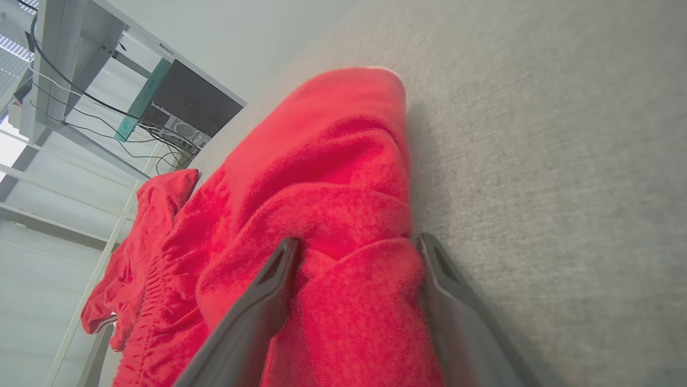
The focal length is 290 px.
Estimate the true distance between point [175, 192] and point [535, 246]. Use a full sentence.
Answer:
Measured point to point, point [175, 192] and point [535, 246] are 0.395 m apart.
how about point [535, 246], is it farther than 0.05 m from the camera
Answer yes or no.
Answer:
yes
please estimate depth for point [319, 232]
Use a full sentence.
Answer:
Along the camera's viewing axis, point [319, 232] is 0.094 m out.
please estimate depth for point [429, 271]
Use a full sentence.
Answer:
The camera sees point [429, 271] at a depth of 0.083 m.
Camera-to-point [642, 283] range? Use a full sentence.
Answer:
Point [642, 283] is at a depth of 0.058 m.
